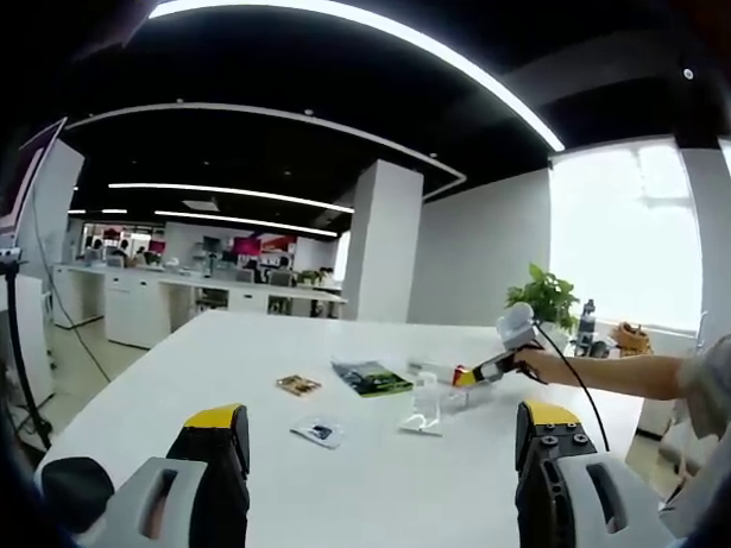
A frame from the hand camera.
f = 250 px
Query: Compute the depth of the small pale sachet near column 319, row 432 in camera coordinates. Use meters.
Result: Approximately 0.264 m.
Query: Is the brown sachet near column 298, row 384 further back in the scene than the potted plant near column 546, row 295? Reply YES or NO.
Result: NO
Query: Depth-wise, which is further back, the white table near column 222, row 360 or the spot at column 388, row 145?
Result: the spot at column 388, row 145
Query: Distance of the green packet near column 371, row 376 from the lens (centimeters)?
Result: I'd estimate 48.7 cm.
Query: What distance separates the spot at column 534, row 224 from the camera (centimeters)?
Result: Looks like 231.7 cm.
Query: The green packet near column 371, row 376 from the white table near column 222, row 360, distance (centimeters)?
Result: That's roughly 30.6 cm.
